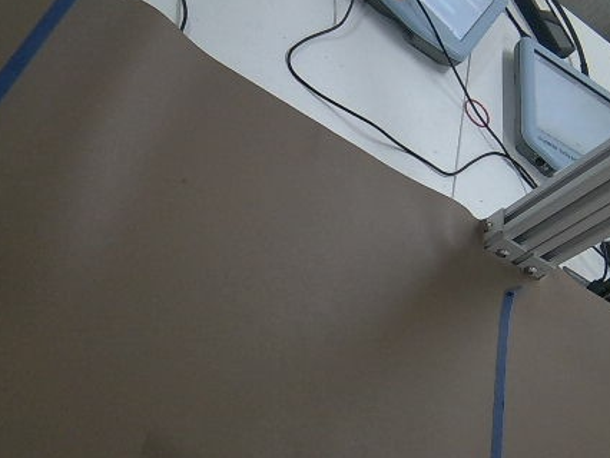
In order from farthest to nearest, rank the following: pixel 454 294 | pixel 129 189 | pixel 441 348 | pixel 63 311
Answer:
pixel 454 294, pixel 441 348, pixel 129 189, pixel 63 311

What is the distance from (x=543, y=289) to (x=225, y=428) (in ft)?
1.101

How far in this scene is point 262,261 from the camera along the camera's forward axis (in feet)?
1.457

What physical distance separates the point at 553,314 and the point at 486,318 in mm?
87

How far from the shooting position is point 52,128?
0.413 m

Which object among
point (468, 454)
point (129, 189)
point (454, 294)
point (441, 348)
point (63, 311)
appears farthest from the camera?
point (454, 294)

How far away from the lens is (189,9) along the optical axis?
0.681 m

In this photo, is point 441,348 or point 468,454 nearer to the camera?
point 468,454

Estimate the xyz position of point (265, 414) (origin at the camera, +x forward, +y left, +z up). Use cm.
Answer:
(39.2, 2.3, -11.0)

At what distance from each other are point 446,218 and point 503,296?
0.268ft

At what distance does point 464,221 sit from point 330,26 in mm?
334

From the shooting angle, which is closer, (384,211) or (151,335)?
(151,335)

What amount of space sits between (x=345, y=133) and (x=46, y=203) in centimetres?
38.6

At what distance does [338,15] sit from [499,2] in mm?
287

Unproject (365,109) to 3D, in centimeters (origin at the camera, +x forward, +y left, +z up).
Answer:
(75.0, -6.8, 13.3)

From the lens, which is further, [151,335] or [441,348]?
[441,348]

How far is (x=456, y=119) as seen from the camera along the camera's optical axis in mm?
829

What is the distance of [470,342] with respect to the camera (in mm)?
505

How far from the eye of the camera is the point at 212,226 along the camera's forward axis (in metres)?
0.437

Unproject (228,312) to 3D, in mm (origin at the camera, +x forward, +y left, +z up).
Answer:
(412, 47, -52)

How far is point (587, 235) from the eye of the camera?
0.520 m

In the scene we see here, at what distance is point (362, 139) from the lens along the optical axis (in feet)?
2.371

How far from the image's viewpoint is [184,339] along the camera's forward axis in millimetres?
389
